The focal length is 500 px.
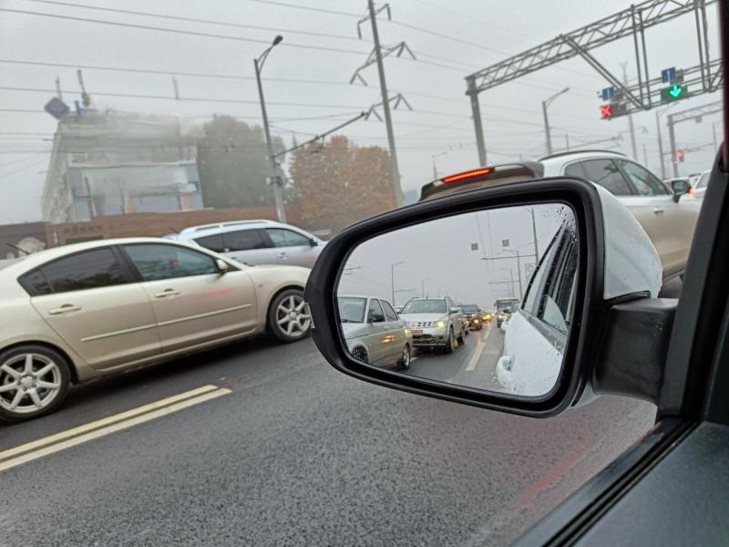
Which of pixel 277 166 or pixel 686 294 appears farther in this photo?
pixel 277 166

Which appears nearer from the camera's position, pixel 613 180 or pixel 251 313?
pixel 613 180

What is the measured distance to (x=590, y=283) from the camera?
79 cm

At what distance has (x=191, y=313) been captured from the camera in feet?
17.8

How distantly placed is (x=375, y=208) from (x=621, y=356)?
4926cm

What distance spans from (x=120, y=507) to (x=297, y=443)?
105 centimetres

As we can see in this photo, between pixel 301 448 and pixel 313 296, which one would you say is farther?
pixel 301 448

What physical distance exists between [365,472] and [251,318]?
3.53 meters

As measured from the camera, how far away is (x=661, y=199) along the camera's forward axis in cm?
456

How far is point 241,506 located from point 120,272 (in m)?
3.43

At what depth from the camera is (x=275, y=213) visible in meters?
44.4

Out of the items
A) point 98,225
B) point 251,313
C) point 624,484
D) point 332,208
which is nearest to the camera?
point 624,484

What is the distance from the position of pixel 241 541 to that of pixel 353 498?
22.6 inches

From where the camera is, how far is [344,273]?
52.8 inches

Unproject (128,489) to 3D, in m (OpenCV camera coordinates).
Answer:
(-1.34, 1.22, 2.81)

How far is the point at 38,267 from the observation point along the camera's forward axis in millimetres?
4680

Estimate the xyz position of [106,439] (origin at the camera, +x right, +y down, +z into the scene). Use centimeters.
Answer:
(-189, 122, 363)

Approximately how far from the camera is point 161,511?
8.30ft

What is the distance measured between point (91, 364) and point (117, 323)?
44 centimetres

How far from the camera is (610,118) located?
143 inches

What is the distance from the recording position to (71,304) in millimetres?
4652

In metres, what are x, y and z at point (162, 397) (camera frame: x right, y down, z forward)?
(-1.85, 1.13, 4.53)

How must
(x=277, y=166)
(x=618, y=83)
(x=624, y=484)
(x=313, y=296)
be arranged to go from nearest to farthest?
(x=624, y=484), (x=313, y=296), (x=618, y=83), (x=277, y=166)
